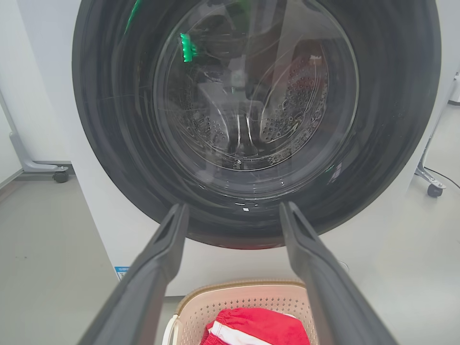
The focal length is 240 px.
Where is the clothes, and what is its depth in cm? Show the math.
Pixel: (258, 325)
Endpoints: (205, 326), (303, 326)
Size in pixels = 303 - 205 = 98 px
Physical size: about 16.6 cm
Distance = focal length * physical size / size in pixels = 240 * 16.6 / 98 = 40.7 cm
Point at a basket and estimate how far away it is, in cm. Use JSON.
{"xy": [239, 292], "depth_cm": 41.5}
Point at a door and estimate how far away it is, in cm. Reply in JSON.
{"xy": [114, 120], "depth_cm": 29.5}
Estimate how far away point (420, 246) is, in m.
0.68
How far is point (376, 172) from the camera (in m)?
0.33
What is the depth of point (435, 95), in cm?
26.2
